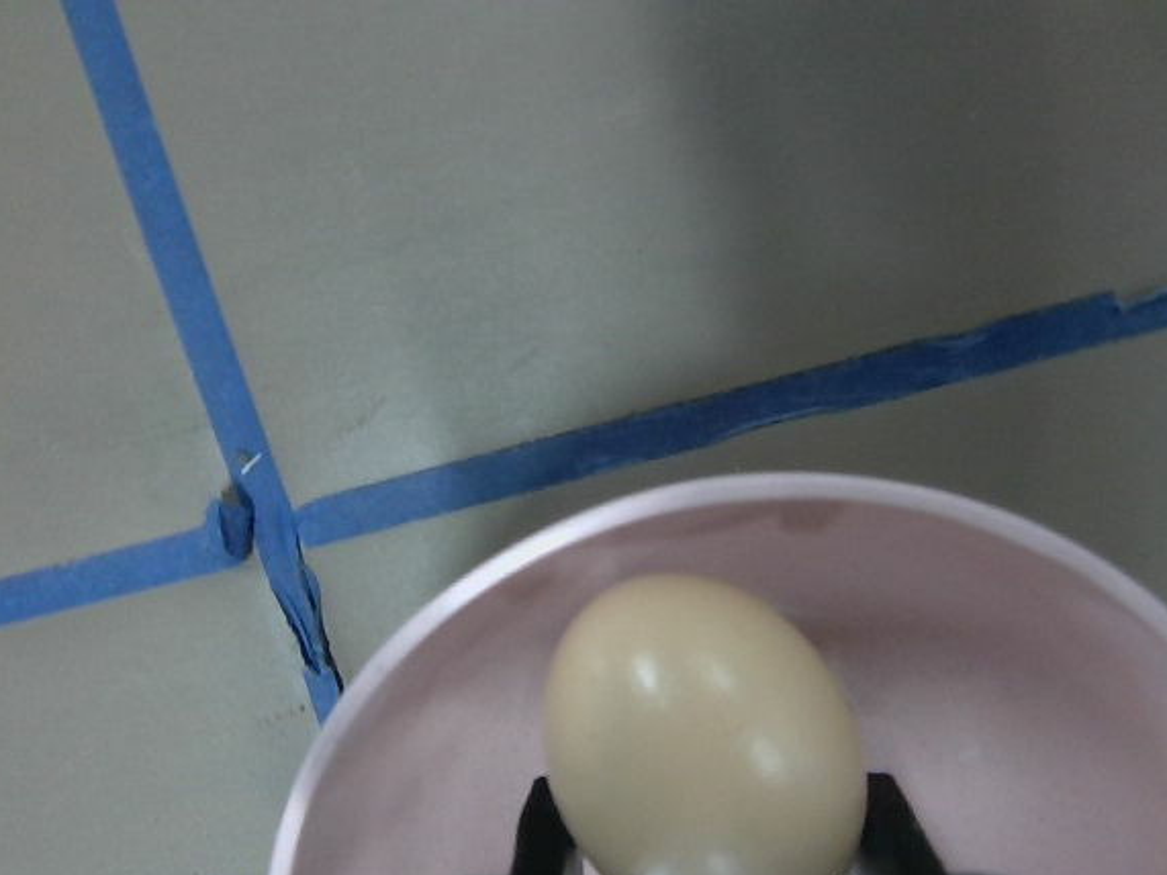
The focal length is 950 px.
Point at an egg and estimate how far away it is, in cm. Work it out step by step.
Location: (704, 755)
Endpoints: (546, 759), (863, 759)
Apparent size = 863 - 546 = 317 px
Actual size ≈ 4.8 cm
Distance = focal length · actual size / apparent size = 950 · 4.8 / 317 = 14.4 cm
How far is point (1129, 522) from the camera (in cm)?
19.4
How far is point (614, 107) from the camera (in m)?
0.180
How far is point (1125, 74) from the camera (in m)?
0.177
